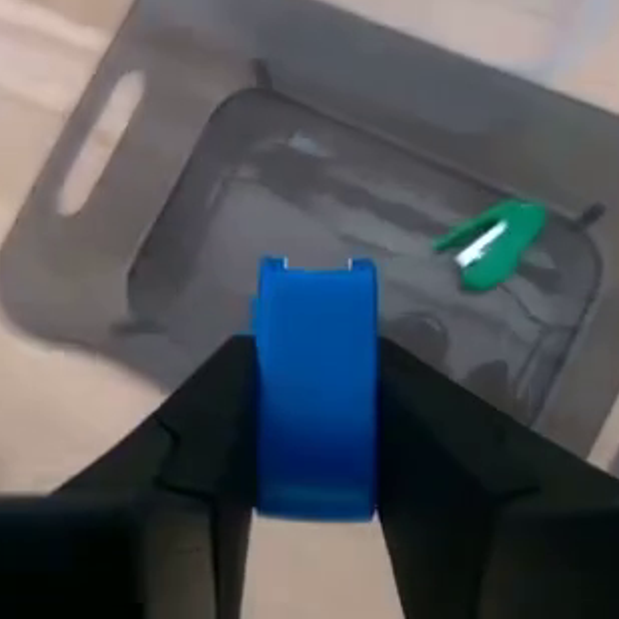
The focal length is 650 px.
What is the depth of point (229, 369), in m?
0.090
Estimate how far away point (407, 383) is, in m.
0.085
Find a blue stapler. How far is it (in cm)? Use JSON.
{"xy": [315, 377], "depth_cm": 9.2}
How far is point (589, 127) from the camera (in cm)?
19.1
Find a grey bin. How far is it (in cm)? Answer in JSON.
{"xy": [157, 37], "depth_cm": 23.2}
